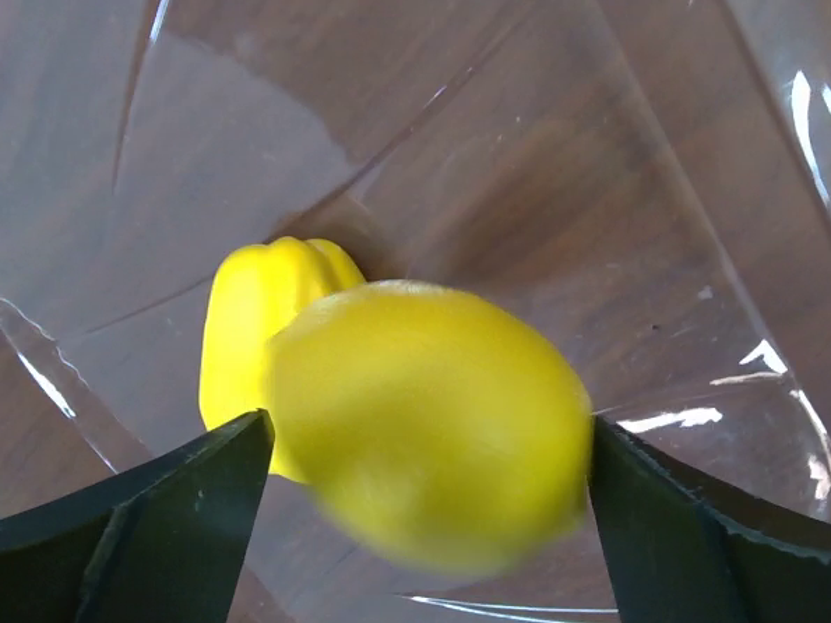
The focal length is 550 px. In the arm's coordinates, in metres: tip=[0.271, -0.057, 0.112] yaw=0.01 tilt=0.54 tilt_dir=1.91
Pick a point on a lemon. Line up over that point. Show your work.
Lemon: pixel (433, 421)
Spot straight below the gripper: (425, 424)
Gap right in the picture ≈ 0.007 m
Gap up in the picture ≈ 0.015 m
Picture right, in the arm's axes = (cos(yaw), sin(yaw)) = (cos(0.01), sin(0.01)) = (1.000, 0.010)
Picture up, in the arm's axes = (-sin(yaw), cos(yaw)) = (-0.010, 1.000)
Move = gap right × picture right + gap up × picture up = 0.007 × (1.000, 0.010) + 0.015 × (-0.010, 1.000) = (0.007, 0.015) m
Target = tip + move = (0.271, -0.057) + (0.007, 0.015) = (0.278, -0.042) m
Distance to move = √(0.007² + 0.015²) = 0.017 m
Lined up before the move (within 0.02 m)? 0.017 < 0.02, so yes
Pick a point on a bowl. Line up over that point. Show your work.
Bowl: pixel (824, 120)
Spot straight below the gripper: (425, 424)
Gap right in the picture ≈ 0.124 m
Gap up in the picture ≈ 0.083 m
Picture right, in the arm's axes = (cos(yaw), sin(yaw)) = (cos(0.01), sin(0.01)) = (1.000, 0.010)
Picture up, in the arm's axes = (-sin(yaw), cos(yaw)) = (-0.010, 1.000)
Move = gap right × picture right + gap up × picture up = 0.124 × (1.000, 0.010) + 0.083 × (-0.010, 1.000) = (0.123, 0.084) m
Target = tip + move = (0.271, -0.057) + (0.123, 0.084) = (0.394, 0.027) m
Distance to move = √(0.123² + 0.084²) = 0.149 m
Lined up before the move (within 0.02 m)? 0.149 ≥ 0.02, so no
